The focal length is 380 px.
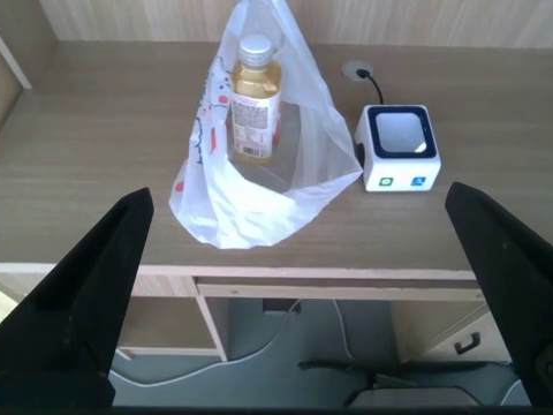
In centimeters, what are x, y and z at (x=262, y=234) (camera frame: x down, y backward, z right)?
(3.2, -44.6, -1.8)

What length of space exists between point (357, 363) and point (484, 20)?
88.7 centimetres

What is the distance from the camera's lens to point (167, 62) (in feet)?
2.31

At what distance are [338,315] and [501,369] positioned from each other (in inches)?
19.28

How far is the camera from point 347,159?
511mm

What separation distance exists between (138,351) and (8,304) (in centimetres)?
41.5

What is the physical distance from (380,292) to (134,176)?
15.74 inches

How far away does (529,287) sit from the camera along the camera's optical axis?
0.09 meters

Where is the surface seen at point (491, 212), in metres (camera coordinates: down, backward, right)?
(0.002, -0.109, 0.060)

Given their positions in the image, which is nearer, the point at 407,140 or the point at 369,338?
the point at 407,140

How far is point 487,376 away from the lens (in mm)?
1117

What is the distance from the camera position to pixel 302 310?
118.3 centimetres

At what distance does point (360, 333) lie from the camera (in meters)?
1.15

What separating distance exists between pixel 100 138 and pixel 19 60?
198 mm

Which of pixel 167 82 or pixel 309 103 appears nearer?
pixel 309 103

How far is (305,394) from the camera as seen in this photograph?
104.4cm

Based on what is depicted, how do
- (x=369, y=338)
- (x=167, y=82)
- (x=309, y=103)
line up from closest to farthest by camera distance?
1. (x=309, y=103)
2. (x=167, y=82)
3. (x=369, y=338)

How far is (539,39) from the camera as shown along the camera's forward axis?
2.483ft

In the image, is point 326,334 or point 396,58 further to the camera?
point 326,334

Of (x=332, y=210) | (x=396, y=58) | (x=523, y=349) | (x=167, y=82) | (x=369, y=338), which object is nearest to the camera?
(x=523, y=349)

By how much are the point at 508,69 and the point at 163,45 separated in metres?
0.65

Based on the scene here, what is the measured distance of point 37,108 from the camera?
62.1 centimetres

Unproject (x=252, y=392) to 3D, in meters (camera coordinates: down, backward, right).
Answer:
(0.509, -1.043, -0.066)
